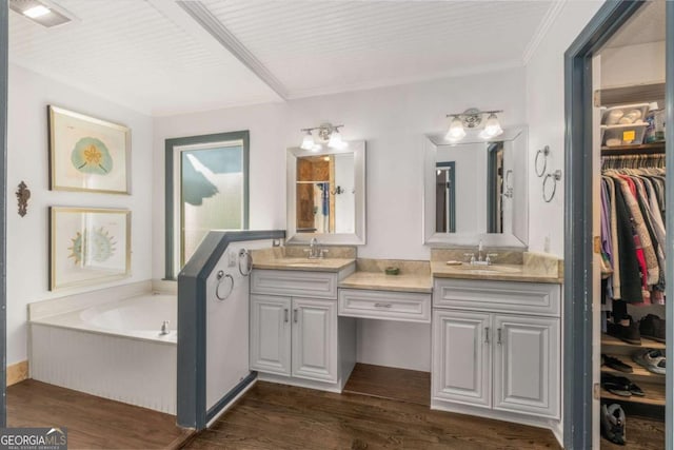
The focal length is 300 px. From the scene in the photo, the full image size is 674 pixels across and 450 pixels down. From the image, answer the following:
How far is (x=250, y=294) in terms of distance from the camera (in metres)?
2.31

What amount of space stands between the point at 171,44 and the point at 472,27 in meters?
2.03

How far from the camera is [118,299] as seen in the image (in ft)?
9.54

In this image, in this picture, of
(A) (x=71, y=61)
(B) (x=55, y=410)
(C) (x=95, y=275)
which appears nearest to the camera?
(B) (x=55, y=410)

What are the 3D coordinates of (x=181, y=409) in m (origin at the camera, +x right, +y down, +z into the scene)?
(-0.92, 1.09, 1.77)

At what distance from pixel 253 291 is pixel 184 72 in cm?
186

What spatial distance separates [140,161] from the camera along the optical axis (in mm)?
3174

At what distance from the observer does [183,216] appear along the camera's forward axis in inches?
130

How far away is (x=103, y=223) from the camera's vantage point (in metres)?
2.79

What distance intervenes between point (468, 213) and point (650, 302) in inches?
46.0

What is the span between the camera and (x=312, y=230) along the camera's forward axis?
110 inches

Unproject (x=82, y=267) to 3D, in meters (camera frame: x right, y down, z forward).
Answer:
(-2.23, 0.37, 2.63)

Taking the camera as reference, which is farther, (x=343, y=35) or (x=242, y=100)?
(x=242, y=100)

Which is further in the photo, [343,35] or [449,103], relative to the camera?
[449,103]

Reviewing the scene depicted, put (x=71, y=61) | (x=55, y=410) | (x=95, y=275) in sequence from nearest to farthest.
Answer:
(x=55, y=410)
(x=71, y=61)
(x=95, y=275)

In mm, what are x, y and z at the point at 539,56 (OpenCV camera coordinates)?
(1368, -1137, 2025)

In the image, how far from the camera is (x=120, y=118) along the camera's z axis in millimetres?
2967

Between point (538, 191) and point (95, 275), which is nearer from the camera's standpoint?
point (538, 191)

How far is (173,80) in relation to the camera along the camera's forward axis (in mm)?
2596

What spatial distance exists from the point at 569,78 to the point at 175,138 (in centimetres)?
339

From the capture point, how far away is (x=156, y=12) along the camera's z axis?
1772mm

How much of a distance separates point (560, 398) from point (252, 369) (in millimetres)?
2004

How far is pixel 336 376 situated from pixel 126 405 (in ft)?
4.60
